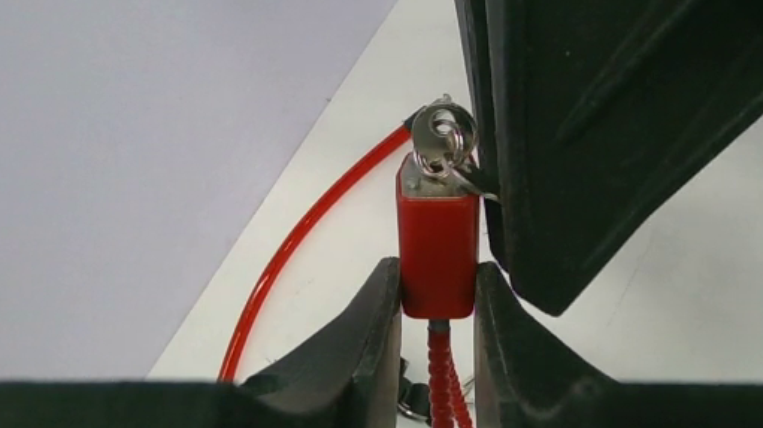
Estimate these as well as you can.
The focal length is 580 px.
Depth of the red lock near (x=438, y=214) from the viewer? 121 mm
